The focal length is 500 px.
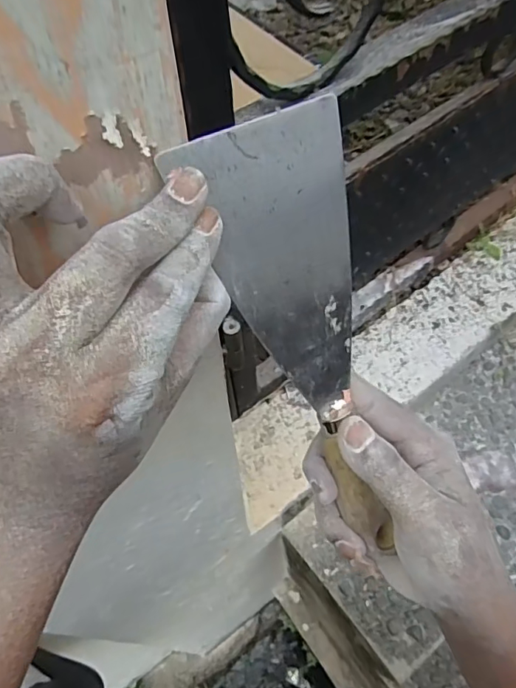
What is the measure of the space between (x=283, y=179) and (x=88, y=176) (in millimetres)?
69

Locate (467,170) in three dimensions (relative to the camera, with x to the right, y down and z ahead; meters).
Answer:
(0.282, -0.232, 0.689)

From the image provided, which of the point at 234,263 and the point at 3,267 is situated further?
the point at 234,263

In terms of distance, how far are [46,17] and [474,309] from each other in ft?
2.605

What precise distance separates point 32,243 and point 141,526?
0.983 feet

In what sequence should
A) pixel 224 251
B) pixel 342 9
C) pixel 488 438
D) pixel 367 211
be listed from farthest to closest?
pixel 342 9 > pixel 488 438 > pixel 367 211 > pixel 224 251

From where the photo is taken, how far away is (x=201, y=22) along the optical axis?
0.997 feet

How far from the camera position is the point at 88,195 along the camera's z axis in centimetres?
16.4

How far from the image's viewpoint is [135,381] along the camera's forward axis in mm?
139

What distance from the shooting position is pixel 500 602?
21.3cm

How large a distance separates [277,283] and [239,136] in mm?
53

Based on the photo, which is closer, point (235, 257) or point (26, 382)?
point (26, 382)

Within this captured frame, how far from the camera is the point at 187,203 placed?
167 millimetres

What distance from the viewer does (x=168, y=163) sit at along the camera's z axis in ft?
0.560

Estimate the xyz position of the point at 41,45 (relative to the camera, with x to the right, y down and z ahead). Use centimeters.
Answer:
(-5.2, -7.2, 12.9)

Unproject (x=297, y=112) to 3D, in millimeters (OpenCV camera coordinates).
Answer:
(14, -83, 187)

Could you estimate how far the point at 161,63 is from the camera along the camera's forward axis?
15.1cm

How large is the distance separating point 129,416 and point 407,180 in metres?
0.546

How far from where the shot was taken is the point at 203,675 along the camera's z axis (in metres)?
1.270

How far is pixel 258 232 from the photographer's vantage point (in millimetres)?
190

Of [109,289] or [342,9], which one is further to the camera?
[342,9]

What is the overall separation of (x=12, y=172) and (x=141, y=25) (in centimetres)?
5.3

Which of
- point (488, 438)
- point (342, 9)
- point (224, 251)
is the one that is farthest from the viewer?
point (342, 9)
